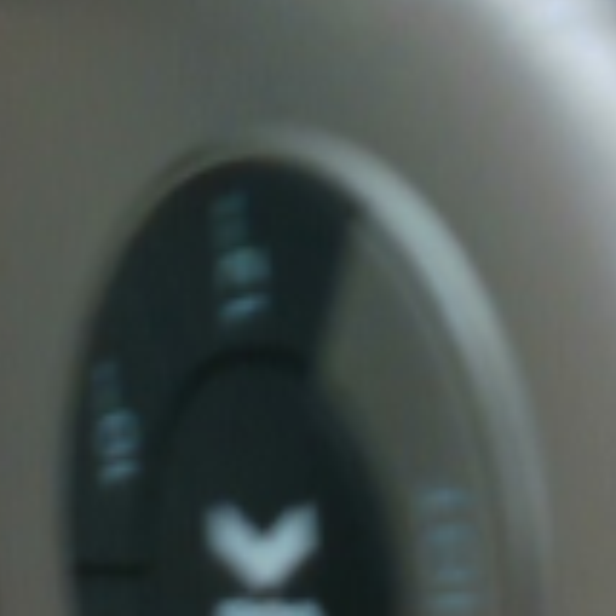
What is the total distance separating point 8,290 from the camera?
0.168 metres

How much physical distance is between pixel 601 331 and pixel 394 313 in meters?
0.020

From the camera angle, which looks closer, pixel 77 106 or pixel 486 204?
pixel 486 204

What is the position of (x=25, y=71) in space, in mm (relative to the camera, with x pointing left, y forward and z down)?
(33, 164, -18)

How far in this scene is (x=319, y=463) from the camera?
14.4 cm

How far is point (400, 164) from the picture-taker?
0.138 metres

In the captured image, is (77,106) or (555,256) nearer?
(555,256)

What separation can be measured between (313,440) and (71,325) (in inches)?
1.35

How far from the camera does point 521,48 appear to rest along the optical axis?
0.134m

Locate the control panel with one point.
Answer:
(267,572)

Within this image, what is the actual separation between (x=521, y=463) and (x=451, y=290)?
13 mm

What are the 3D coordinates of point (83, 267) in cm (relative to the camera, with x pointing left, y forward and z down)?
(2.6, 16.1, -0.3)

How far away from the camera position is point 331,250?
0.141 metres

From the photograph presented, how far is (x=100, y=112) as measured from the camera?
158 mm

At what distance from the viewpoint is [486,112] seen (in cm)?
13.4

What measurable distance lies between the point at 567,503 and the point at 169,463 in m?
0.044

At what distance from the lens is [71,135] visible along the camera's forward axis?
0.160m

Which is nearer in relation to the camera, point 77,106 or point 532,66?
point 532,66
